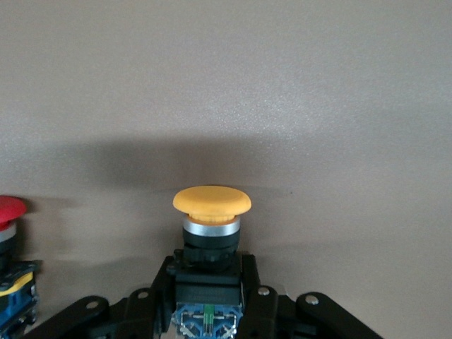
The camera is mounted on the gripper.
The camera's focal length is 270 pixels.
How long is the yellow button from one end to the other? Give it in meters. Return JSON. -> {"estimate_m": 0.041}
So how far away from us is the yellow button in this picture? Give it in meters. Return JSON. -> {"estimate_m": 0.138}
